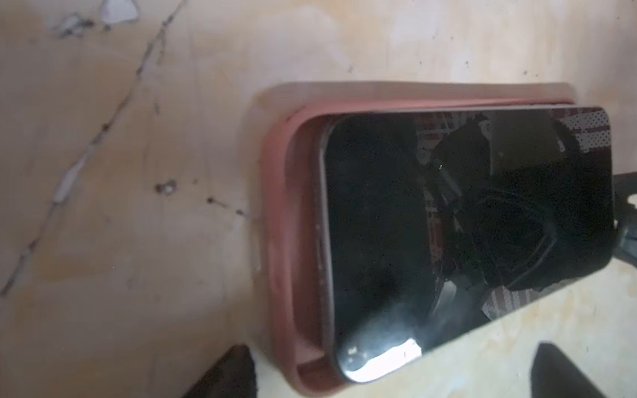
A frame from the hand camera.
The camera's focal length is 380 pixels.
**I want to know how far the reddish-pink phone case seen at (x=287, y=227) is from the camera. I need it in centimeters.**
The reddish-pink phone case seen at (x=287, y=227) sits about 10.5 cm away.

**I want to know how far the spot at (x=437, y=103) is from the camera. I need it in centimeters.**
The spot at (x=437, y=103) sits about 12.4 cm away.

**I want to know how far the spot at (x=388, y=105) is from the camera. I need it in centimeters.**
The spot at (x=388, y=105) sits about 11.4 cm away.

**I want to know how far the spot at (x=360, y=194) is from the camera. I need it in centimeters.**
The spot at (x=360, y=194) sits about 10.2 cm away.

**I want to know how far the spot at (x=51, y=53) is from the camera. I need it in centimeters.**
The spot at (x=51, y=53) sits about 7.9 cm away.

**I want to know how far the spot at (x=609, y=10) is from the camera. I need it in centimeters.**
The spot at (x=609, y=10) sits about 17.2 cm away.

